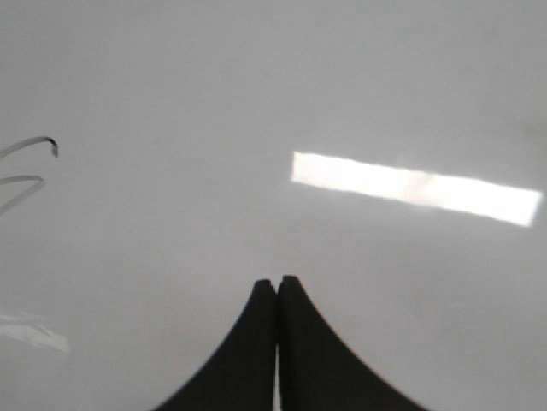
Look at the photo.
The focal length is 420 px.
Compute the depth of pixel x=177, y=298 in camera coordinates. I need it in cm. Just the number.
26.0
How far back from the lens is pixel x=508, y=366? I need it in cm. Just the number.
22.3
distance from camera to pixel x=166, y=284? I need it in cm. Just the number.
26.3
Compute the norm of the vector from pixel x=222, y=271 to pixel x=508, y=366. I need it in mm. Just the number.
166
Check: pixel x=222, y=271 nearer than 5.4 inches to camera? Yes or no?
No.
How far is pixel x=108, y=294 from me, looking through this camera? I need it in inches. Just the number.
10.6
